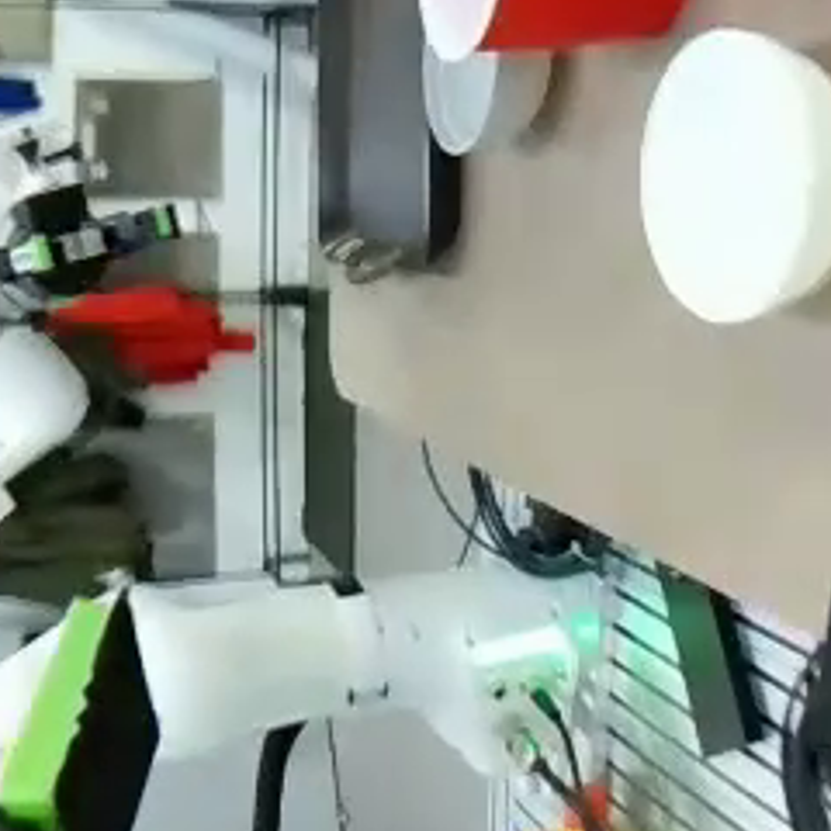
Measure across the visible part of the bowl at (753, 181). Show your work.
True size ~ 10.5 cm
Edges: (756, 32), (756, 320)
Size in the image = 320 - 32 = 288 px
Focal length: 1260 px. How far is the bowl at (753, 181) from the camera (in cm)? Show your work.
Depth = focal length * true size / size in the image = 1260 * 10.5 / 288 = 45.9 cm
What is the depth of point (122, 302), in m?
4.013
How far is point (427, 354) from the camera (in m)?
0.919
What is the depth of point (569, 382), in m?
0.702
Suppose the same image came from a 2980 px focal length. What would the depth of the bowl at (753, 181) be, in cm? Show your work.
Depth = focal length * true size / size in the image = 2980 * 10.5 / 288 = 108.6 cm
